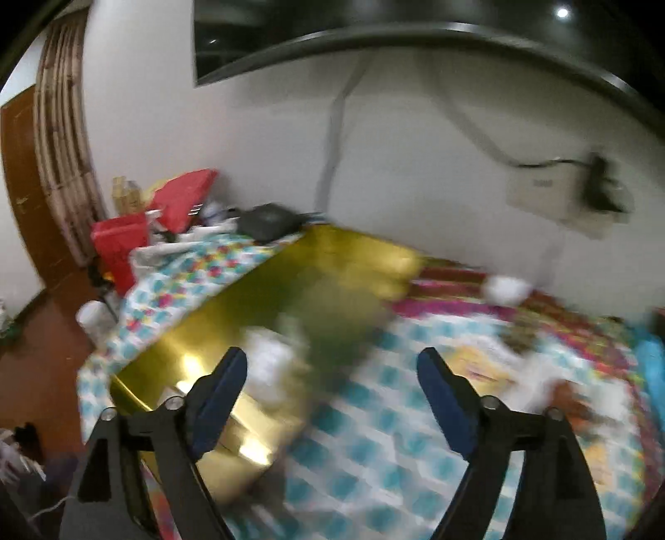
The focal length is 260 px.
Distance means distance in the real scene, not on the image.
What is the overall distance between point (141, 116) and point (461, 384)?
111.1 centimetres

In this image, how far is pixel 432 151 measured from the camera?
0.305 meters

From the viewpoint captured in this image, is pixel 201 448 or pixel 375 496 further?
pixel 375 496

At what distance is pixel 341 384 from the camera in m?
0.226

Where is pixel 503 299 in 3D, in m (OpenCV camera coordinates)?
(0.213, 0.021, 0.266)

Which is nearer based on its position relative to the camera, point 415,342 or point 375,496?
point 375,496

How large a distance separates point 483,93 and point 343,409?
397mm

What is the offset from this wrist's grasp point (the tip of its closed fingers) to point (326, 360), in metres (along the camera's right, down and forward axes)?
(-0.006, 0.041, 0.118)

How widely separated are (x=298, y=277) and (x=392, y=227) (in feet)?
0.586

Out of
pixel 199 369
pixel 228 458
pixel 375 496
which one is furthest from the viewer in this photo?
pixel 199 369

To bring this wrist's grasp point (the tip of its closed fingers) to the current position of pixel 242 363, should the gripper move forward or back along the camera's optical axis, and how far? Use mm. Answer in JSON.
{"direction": "back", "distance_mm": 25}

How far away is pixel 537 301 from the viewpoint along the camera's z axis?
11.44 inches

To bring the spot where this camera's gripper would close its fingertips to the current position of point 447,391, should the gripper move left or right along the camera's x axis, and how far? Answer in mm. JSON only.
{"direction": "right", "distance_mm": 40}

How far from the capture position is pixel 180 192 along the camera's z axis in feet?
1.663

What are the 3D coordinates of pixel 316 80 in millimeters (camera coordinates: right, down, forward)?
(-25, -324, 316)

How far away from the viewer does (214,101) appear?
431mm

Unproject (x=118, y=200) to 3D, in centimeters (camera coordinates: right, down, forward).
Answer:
(-47.0, -18.0, 39.6)

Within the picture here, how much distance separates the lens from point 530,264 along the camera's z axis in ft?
0.999

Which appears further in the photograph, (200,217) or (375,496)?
(200,217)

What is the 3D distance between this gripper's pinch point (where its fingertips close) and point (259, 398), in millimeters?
104

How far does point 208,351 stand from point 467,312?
1.020 feet

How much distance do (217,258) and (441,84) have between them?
16.54 inches

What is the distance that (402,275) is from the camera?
0.326 metres

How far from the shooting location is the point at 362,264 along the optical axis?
0.360 metres

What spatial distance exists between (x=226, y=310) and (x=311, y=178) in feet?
0.951

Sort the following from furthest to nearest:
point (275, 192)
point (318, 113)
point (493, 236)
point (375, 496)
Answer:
1. point (275, 192)
2. point (318, 113)
3. point (493, 236)
4. point (375, 496)

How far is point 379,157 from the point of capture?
35.2cm
